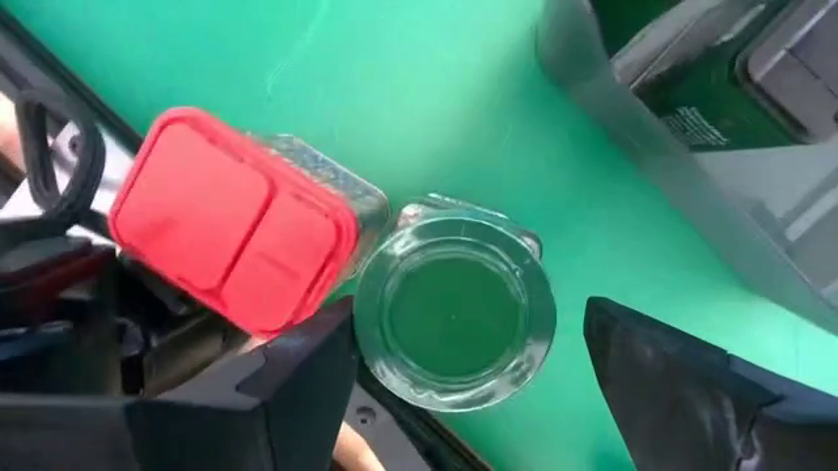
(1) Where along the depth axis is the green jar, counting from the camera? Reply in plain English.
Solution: Relative to the camera, the green jar sits at a depth of 99 mm.
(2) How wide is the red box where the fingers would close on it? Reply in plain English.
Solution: The true width of the red box is 67 mm.
